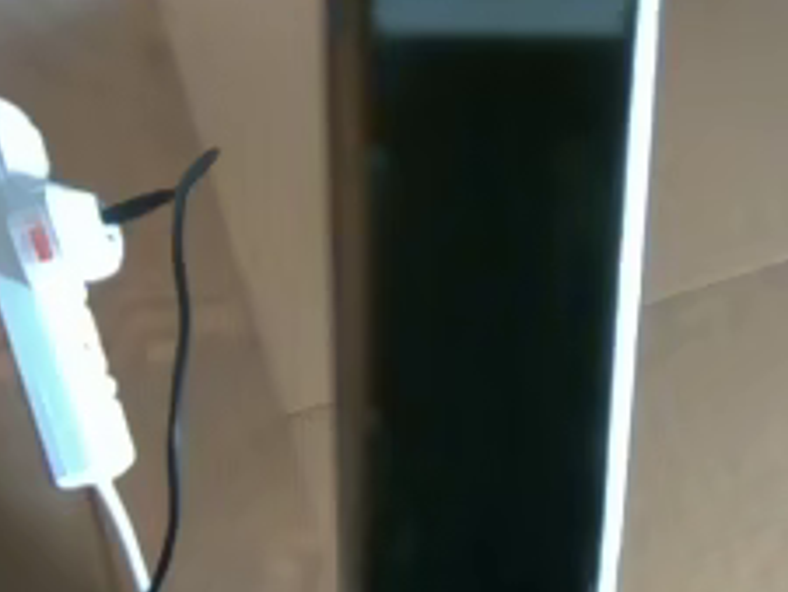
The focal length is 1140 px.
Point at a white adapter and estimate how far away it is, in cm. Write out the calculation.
Position in the image: (47, 239)
Edges: (2, 101), (124, 470)
Size in pixels = √((124 − 2)² + (470 − 101)²) = 389 px
Physical size ≈ 20.3 cm
Distance = focal length × physical size ÷ size in pixels = 1140 × 20.3 ÷ 389 = 59.5 cm
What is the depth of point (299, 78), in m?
1.004
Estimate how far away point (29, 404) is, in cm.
58.8
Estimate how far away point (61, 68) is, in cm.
75.9
